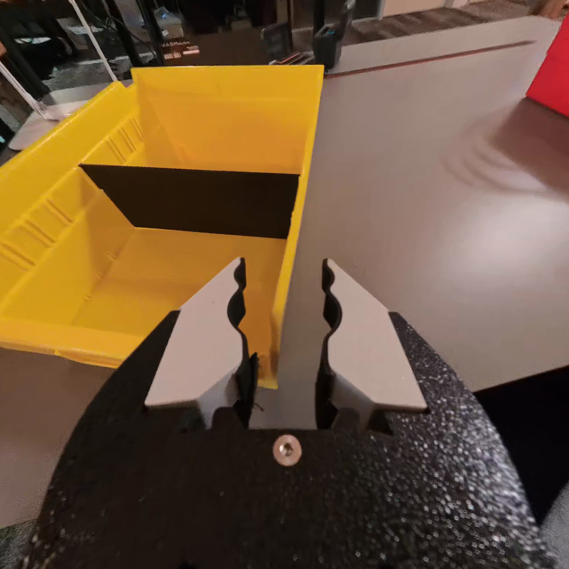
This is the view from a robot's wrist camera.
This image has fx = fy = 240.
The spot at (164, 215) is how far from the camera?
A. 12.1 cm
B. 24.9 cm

B

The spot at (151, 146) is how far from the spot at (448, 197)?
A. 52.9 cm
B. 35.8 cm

B

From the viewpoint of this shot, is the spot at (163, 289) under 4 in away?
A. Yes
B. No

B

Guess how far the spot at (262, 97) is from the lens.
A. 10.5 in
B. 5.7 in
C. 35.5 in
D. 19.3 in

A

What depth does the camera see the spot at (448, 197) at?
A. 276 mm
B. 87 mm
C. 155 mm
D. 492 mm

A

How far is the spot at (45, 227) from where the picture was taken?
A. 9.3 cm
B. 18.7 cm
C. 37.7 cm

B

